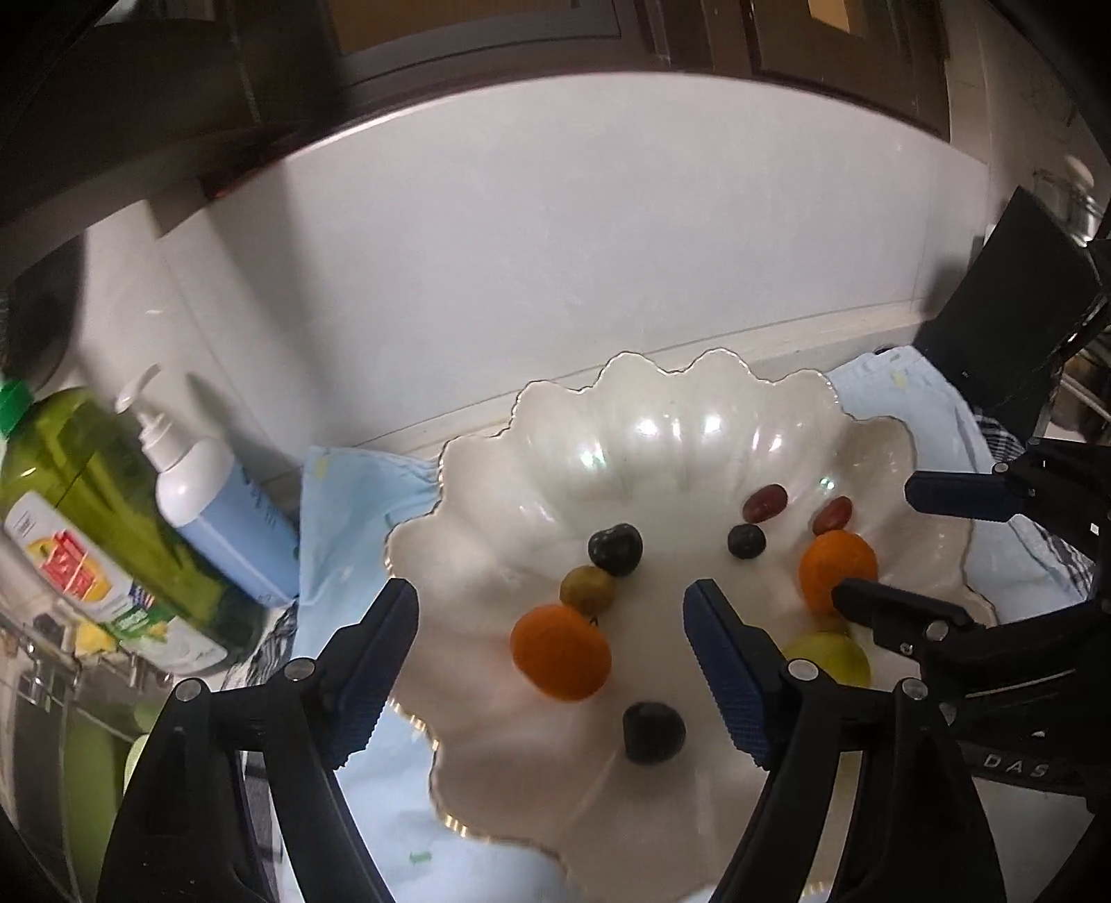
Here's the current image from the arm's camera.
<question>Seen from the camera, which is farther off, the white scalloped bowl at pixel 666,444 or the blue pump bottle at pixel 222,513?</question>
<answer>the white scalloped bowl</answer>
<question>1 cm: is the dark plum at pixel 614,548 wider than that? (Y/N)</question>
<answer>Y</answer>
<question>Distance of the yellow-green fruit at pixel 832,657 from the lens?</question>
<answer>13.1 cm</answer>
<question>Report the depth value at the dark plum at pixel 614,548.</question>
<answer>21.5 cm</answer>
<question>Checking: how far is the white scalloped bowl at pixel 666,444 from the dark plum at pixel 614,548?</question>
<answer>8.0 cm</answer>
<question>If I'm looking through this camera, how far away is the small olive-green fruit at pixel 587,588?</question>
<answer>20.2 cm</answer>
